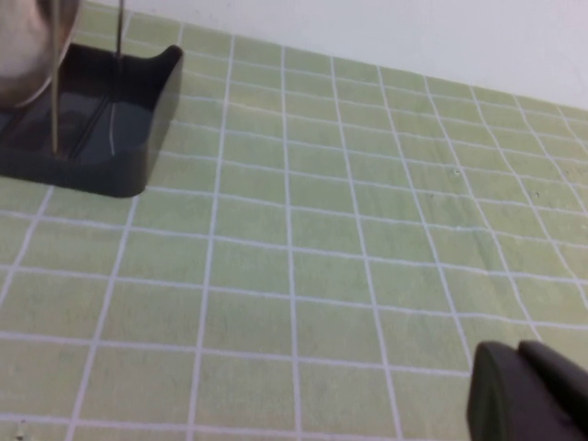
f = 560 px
Q: How far does the tray seen at (110, 138) sit from the lid seen at (28, 46)?
A. 7.4 cm B. 3.4 cm C. 16.3 cm D. 1.5 cm
A: A
Q: How far is the point at (350, 321) from the point at (245, 424)?
A. 3.9 cm B. 12.8 cm C. 5.8 cm D. 8.6 cm
A: D
Q: Tell me the distance from the viewpoint to the point at (473, 224).
A. 23.5 cm B. 39.8 cm
A: B
Q: Does the point at (209, 348) appear closer to the camera than the tray seen at (110, 138) in this picture?
A. No B. Yes
A: B
Q: Now find how far the point at (473, 224) is from the point at (27, 356).
A. 6.3 cm B. 29.5 cm C. 13.6 cm D. 63.6 cm
A: B
Q: Need depth of the lid seen at (28, 46) from the camera.
A. 18.0 cm B. 9.0 cm C. 35.8 cm D. 4.5 cm
A: C
